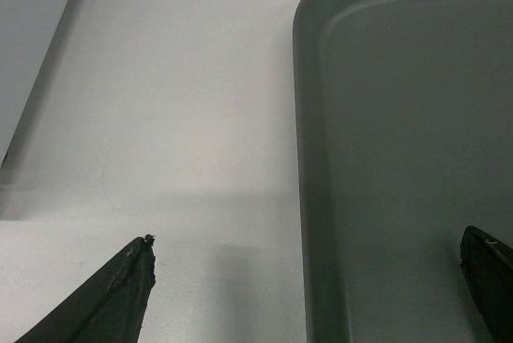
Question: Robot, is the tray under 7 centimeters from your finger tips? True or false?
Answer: False.

